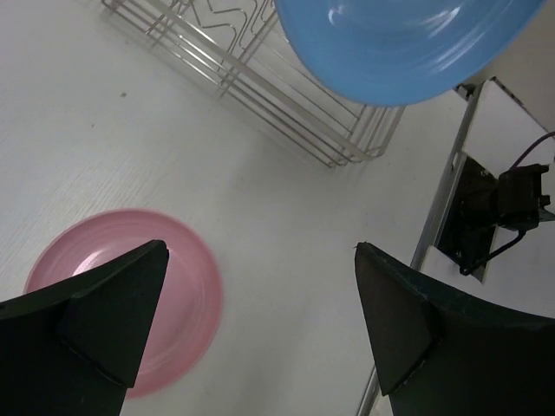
Which sideways direction, as seen in the image, moves the gripper toward the dish rack at pixel (321, 120)? Answer in JSON. Answer: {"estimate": "right"}
Which way do you shift the gripper sideways to widen the gap between it and the blue plate at pixel (382, 52)? Answer in JSON. Answer: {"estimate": "left"}
The blue plate at pixel (382, 52) is fixed. To meet it, should the pink plate at pixel (186, 322) go farther from the camera or closer to the camera? Reply with one of those two words. Answer in JSON. Answer: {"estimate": "closer"}
Which direction in the image, down or up, should the pink plate at pixel (186, 322) be moved toward the blue plate at pixel (382, 52)? Answer in JSON. Answer: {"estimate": "up"}
what sideways direction should the pink plate at pixel (186, 322) move in to be centred in the image horizontally? Answer in JSON. Answer: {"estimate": "right"}
Assuming the dish rack at pixel (321, 120) stays put, should the pink plate at pixel (186, 322) be carried down or up in the picture to reach it? Answer in JSON. Answer: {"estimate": "up"}
camera-relative depth of the dish rack at pixel (321, 120) versus the blue plate at pixel (382, 52): farther or closer? Answer in JSON. Answer: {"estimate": "farther"}
